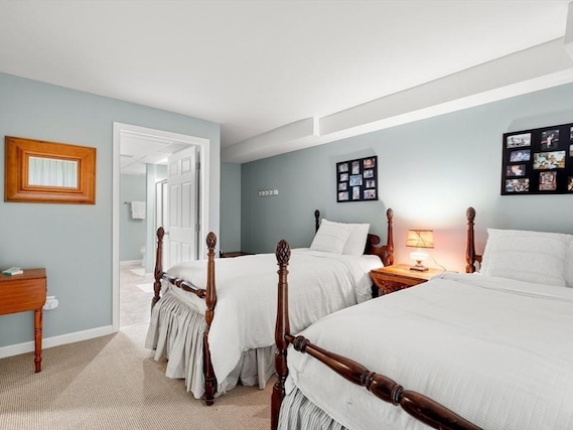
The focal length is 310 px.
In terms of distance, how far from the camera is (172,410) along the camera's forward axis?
195 cm

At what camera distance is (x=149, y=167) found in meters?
6.47

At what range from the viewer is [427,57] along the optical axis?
8.23 feet

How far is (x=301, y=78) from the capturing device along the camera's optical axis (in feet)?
9.34

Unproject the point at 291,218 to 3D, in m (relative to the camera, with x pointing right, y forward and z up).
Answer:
(0.07, 4.97, -0.05)

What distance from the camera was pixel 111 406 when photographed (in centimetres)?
198

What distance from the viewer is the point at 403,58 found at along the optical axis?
2513 millimetres

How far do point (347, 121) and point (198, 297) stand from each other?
8.62ft

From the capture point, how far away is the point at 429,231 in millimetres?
3170

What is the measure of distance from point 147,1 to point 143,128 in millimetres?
1839

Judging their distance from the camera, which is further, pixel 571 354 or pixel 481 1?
pixel 481 1

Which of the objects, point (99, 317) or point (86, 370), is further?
point (99, 317)

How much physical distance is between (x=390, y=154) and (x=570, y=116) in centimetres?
156

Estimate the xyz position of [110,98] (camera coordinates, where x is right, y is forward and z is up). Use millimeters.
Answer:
(-1852, 3218, 1226)

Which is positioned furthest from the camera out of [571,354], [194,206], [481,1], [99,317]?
[194,206]

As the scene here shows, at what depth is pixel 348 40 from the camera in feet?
7.39

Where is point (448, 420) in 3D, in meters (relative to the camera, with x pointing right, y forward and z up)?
(0.46, 0.90, -0.58)

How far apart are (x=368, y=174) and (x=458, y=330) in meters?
2.80

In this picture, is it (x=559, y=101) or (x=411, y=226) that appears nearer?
(x=559, y=101)

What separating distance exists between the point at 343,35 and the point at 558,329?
206 centimetres

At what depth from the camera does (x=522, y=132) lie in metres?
2.73

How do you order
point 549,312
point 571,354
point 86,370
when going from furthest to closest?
point 86,370 → point 549,312 → point 571,354

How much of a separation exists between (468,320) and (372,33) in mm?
1892
